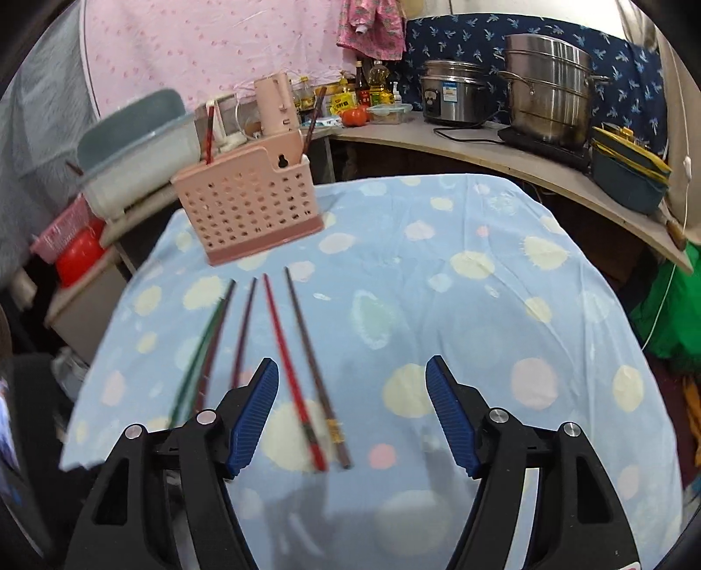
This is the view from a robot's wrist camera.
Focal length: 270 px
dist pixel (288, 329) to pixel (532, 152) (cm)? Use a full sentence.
A straight line from pixel (288, 329) to pixel (532, 152) would be 76 centimeters long.

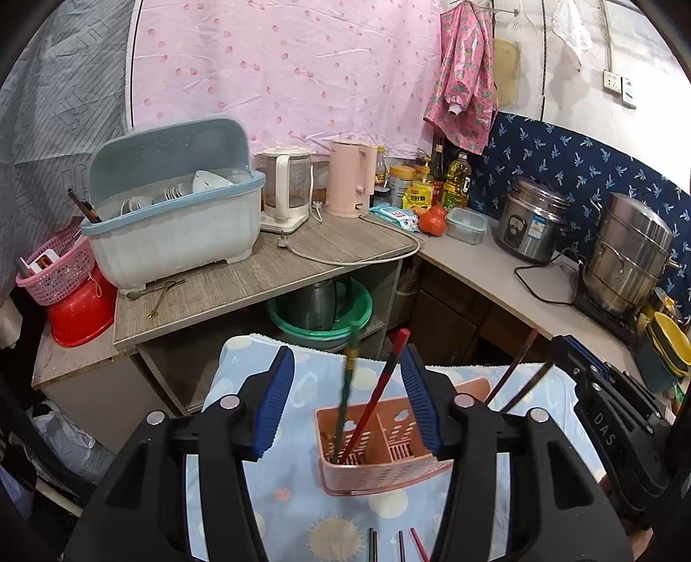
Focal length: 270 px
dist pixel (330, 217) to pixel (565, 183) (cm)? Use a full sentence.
A straight line from pixel (330, 217) to pixel (565, 183) would be 95 centimeters long.

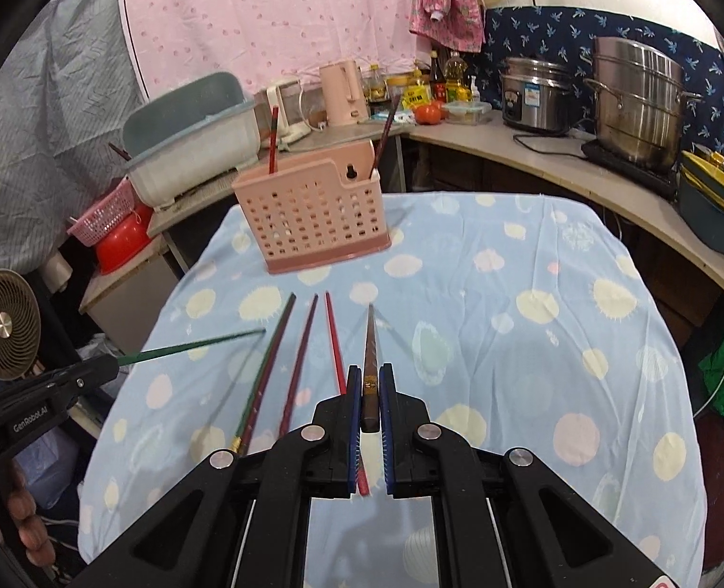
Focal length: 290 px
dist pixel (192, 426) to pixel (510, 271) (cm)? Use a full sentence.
A straight line from pixel (192, 426) to pixel (510, 271) would be 40 centimeters long.

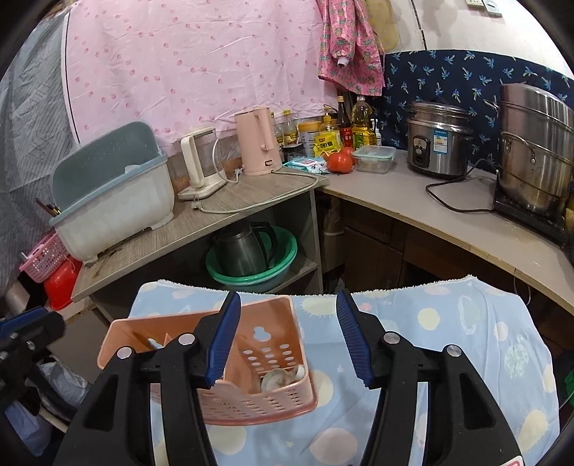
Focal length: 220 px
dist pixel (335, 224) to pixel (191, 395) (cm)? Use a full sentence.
A straight line from pixel (335, 224) to pixel (191, 395) would be 84 centimeters long.

